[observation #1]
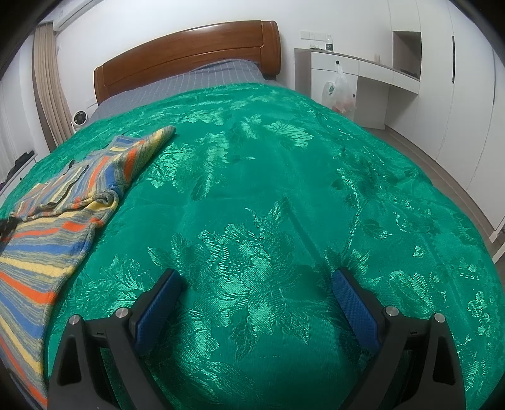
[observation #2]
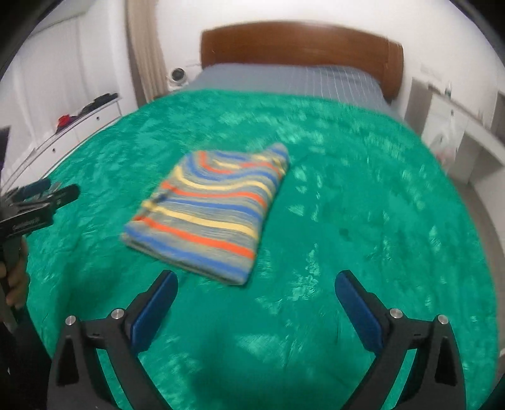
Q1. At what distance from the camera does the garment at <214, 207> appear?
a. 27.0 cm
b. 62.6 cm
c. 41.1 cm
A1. a

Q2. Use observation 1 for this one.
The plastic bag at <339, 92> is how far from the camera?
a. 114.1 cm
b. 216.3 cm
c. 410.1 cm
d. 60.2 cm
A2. a

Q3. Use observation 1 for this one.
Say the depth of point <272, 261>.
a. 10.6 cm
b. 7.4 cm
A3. a

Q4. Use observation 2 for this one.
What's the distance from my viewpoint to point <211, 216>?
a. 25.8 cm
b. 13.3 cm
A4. a

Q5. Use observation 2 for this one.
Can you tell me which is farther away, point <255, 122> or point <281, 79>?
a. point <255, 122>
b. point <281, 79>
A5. b

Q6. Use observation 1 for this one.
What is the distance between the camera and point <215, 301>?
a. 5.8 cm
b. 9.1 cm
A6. b

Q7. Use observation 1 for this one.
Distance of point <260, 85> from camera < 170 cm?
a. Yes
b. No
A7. a

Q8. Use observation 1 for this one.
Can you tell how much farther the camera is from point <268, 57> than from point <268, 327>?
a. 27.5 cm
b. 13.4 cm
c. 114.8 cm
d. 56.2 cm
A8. c

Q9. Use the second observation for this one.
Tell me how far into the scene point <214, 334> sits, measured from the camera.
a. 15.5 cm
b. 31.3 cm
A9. a

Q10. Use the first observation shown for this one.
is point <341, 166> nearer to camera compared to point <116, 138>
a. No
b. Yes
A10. b

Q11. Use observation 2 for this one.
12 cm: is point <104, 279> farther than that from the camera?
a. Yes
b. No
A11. a

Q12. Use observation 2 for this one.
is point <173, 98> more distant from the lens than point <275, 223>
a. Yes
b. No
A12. a

